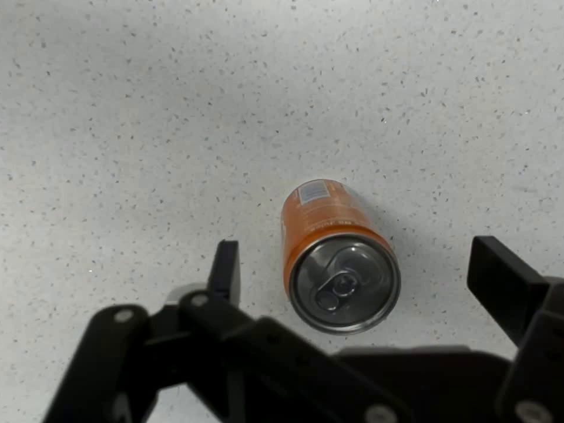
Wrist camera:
The point at (344,203): how much farther than the can located at (343,282)?
3.5 cm

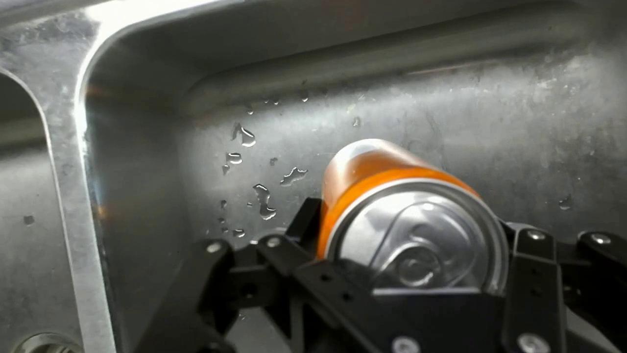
The divider located at (73,196): how much farther than the point at (325,273)?
11.2 cm

